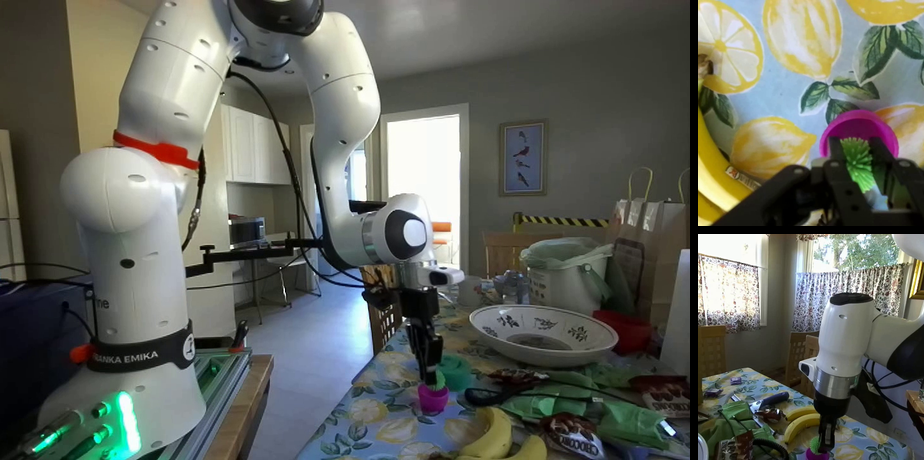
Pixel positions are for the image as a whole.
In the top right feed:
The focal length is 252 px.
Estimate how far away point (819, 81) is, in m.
0.217
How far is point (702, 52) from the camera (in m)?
0.224
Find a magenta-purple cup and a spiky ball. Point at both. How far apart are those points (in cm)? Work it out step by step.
Magenta-purple cup: at (856, 125), depth ≈ 19.8 cm
Spiky ball: at (857, 165), depth ≈ 16.0 cm
Difference in the image plane ≈ 2.6 cm
Depth difference = 19.8 − 16.0 = 3.8 cm
Distance = √(difference in the image plane² + depth difference²) = √(2.6² + 3.8²) = 4.6 cm
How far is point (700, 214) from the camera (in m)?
0.260
